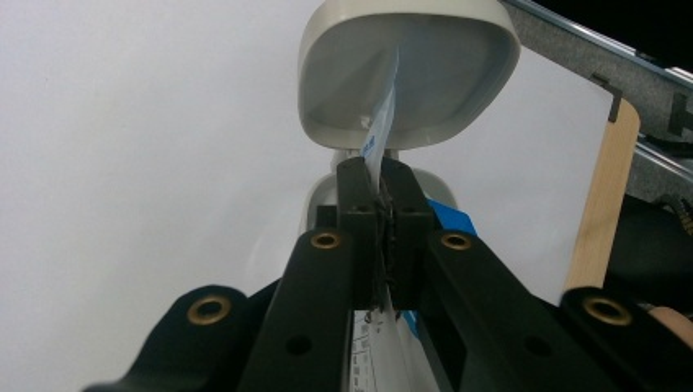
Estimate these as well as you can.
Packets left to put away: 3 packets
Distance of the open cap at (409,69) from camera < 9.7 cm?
No.
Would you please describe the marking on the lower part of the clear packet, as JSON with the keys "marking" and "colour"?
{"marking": "small printing", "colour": "dark"}
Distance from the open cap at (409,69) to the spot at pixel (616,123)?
33.7 cm.
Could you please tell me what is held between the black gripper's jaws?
A thin, clear plastic packet
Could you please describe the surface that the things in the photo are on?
They are on a plain white surface with a light wooden edge visible on the right.
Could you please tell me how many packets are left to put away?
There are 3 packets left to put away.
